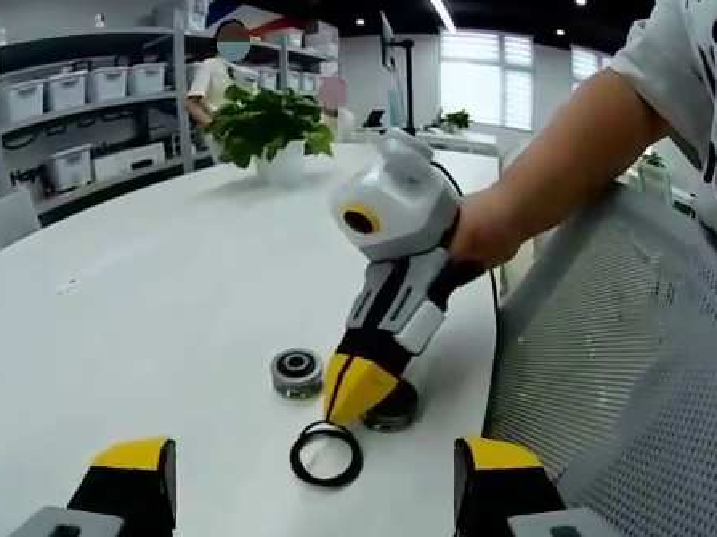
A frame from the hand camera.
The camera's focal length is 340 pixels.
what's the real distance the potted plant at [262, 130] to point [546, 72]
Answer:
approx. 538.4 cm
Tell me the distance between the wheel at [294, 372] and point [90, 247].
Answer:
approx. 59.9 cm
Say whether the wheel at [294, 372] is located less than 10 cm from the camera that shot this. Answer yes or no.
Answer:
no
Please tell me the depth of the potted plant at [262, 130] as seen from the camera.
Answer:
approx. 82.4 cm
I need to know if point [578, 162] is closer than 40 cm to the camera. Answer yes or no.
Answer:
yes
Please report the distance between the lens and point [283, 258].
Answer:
approx. 47.8 cm
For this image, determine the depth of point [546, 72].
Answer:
approx. 411.2 cm
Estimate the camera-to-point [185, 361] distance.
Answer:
approx. 27.5 cm
